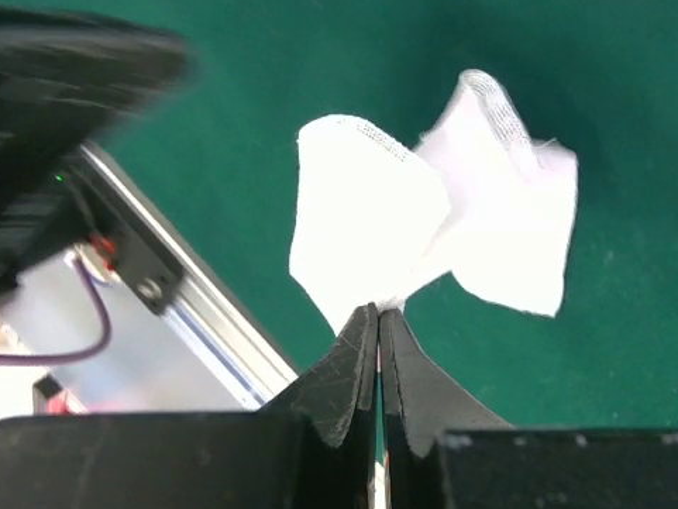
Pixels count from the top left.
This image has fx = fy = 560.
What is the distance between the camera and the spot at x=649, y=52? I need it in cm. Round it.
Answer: 14
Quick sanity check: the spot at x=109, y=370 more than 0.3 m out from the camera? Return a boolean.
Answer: True
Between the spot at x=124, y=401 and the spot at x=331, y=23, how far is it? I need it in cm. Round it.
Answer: 53
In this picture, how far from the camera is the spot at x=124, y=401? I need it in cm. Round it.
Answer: 61
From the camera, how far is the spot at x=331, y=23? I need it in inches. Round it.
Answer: 8
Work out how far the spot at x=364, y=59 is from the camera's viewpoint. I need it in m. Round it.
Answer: 0.19
